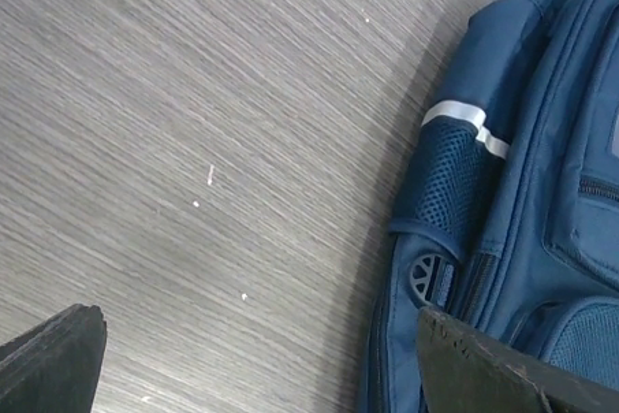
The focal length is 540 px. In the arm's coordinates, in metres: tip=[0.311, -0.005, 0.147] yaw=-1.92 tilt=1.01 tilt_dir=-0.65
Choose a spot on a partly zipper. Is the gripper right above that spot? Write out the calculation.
Partly zipper: pixel (590, 186)
Where the gripper would land: (146, 306)
Error right in the picture ≈ 0.209 m
Error up in the picture ≈ 0.062 m
Picture right, in the arm's axes = (cos(yaw), sin(yaw)) = (cos(-1.92), sin(-1.92)) = (-0.342, -0.940)
Picture up, in the arm's axes = (-sin(yaw), cos(yaw)) = (0.940, -0.342)
Move = error right × picture right + error up × picture up = 0.209 × (-0.342, -0.940) + 0.062 × (0.940, -0.342) = (-0.013, -0.218) m
New position = tip + move = (0.311, -0.005) + (-0.013, -0.218) = (0.298, -0.223) m
Length of the move = √((-0.013)² + (-0.218)²) = 0.218 m
Lined up (within 0.02 m)? 0.218 ≥ 0.02, so no
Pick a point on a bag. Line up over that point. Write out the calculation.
Bag: pixel (548, 224)
Where the gripper would land: (146, 306)
Error right in the picture ≈ 0.193 m
Error up in the picture ≈ 0.043 m
Picture right, in the arm's axes = (cos(yaw), sin(yaw)) = (cos(-1.92), sin(-1.92)) = (-0.342, -0.940)
Picture up, in the arm's axes = (-sin(yaw), cos(yaw)) = (0.940, -0.342)
Move = error right × picture right + error up × picture up = 0.193 × (-0.342, -0.940) + 0.043 × (0.940, -0.342) = (-0.026, -0.196) m
New position = tip + move = (0.311, -0.005) + (-0.026, -0.196) = (0.285, -0.201) m
Length of the move = √((-0.026)² + (-0.196)²) = 0.198 m
Lined up before moving (within 0.02 m)? 0.198 ≥ 0.02, so no
